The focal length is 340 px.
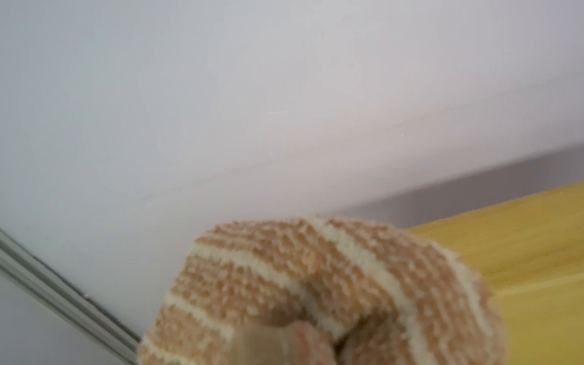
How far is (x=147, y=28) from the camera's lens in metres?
0.347

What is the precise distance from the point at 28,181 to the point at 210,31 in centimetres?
29.6

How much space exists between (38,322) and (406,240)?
54.8 centimetres

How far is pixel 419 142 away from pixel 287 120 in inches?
5.83

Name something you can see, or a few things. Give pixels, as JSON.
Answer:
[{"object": "cloth", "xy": [309, 305]}]

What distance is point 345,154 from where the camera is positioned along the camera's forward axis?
1.315ft

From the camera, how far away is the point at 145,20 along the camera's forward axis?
0.344m

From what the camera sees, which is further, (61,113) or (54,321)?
(54,321)

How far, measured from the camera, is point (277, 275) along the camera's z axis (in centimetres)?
7.4

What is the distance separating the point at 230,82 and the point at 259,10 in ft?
0.231

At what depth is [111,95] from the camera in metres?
0.387

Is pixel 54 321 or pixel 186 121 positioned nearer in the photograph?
pixel 186 121

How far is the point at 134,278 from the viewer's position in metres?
0.552

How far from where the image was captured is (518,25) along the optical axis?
30.4cm

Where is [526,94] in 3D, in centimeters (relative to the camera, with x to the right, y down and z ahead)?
(23.6, -8.2, 33.8)

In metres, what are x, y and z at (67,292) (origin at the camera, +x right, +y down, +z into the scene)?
(-0.318, 0.150, 0.500)

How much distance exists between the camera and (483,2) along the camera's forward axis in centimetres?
29.8
